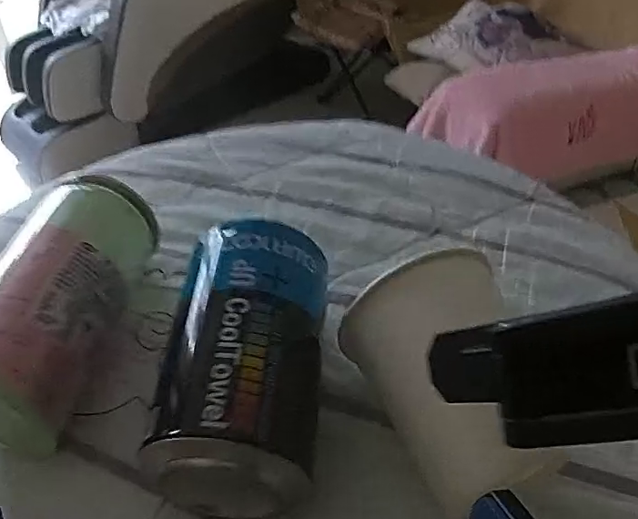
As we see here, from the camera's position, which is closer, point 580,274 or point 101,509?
point 101,509

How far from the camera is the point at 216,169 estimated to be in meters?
0.373

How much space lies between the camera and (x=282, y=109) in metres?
1.896

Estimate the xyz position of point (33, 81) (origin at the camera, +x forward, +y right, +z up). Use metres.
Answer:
(1.516, -0.854, 0.580)

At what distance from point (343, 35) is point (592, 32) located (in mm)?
684

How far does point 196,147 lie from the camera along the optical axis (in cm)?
40.0

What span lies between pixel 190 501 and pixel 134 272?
12.0cm

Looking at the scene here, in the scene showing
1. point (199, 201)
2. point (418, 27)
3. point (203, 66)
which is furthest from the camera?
point (203, 66)

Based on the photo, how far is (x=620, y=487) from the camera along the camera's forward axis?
20.1 centimetres

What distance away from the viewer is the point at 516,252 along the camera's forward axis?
0.306m

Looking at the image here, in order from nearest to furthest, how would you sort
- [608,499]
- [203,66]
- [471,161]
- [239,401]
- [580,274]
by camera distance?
1. [239,401]
2. [608,499]
3. [580,274]
4. [471,161]
5. [203,66]

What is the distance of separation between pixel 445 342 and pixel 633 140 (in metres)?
0.976

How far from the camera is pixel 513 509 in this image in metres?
0.094

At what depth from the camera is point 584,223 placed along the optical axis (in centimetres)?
33.0

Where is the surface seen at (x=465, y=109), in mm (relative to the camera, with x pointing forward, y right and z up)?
(791, 219, 222)

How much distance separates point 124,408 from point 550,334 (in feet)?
0.694

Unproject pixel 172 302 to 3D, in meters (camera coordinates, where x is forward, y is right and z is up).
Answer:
(0.287, -0.077, -0.022)

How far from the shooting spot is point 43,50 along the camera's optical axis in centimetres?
149.4

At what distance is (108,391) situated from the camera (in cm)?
24.6

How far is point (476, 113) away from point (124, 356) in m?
0.660

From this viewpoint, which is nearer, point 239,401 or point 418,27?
point 239,401

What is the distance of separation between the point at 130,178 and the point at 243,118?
1551 millimetres

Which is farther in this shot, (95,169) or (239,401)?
(95,169)
